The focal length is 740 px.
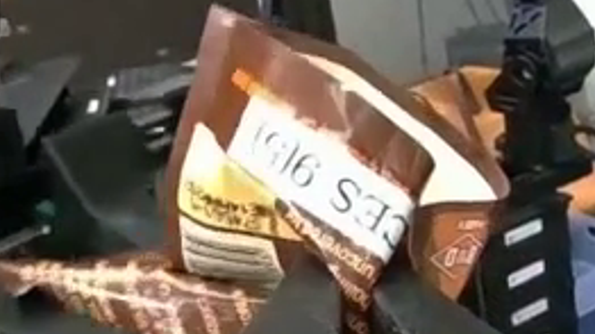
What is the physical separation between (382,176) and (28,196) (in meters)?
0.112

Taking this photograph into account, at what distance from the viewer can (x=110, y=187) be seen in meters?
0.173

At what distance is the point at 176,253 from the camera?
12.2 cm

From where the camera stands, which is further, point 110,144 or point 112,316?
point 110,144

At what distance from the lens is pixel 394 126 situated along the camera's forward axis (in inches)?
4.12

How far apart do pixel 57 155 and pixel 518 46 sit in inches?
24.25

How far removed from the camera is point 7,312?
0.129m

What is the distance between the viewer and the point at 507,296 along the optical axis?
0.721 m

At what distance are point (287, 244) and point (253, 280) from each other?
11mm

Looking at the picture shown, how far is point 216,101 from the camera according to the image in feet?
0.370

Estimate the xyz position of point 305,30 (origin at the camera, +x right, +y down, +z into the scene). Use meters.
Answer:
(0.005, -0.105, 0.565)

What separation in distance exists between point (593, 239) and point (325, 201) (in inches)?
41.74

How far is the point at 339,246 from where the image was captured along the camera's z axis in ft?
0.348

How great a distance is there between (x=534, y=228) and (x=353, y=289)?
667mm

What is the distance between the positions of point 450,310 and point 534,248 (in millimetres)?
678

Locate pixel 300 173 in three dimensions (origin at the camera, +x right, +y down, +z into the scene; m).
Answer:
(0.000, 0.001, 0.108)

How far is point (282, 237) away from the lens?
111mm

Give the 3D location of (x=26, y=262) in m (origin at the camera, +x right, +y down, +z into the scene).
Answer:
(-0.063, 0.022, 0.166)

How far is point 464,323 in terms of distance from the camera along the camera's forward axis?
82 millimetres
